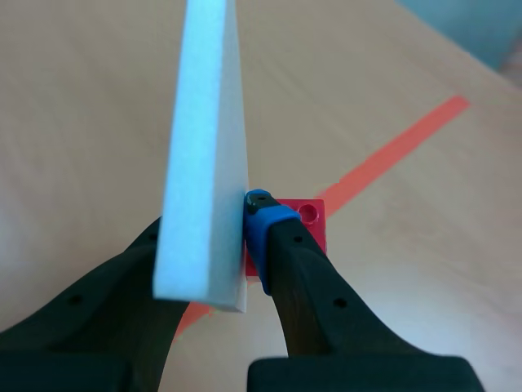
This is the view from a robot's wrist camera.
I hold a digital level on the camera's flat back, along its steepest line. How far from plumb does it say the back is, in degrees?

59

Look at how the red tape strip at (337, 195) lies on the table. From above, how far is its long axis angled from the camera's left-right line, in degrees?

40

